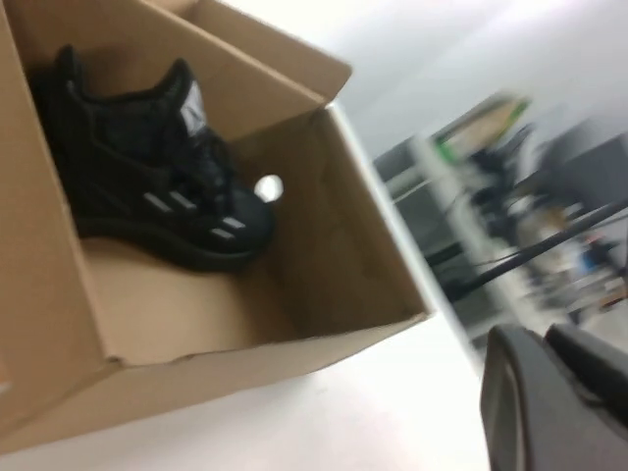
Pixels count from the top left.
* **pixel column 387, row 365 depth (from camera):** 62.8cm
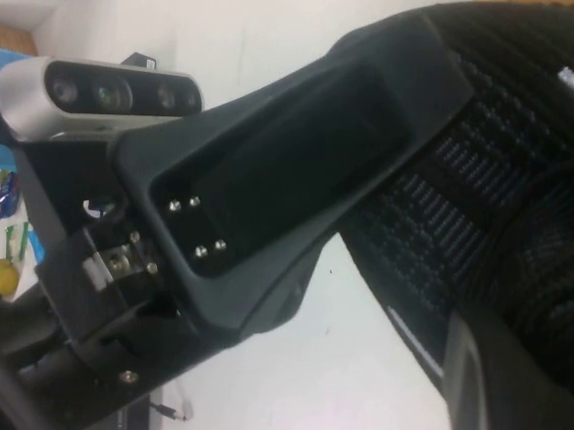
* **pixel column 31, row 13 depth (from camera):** 111.9cm
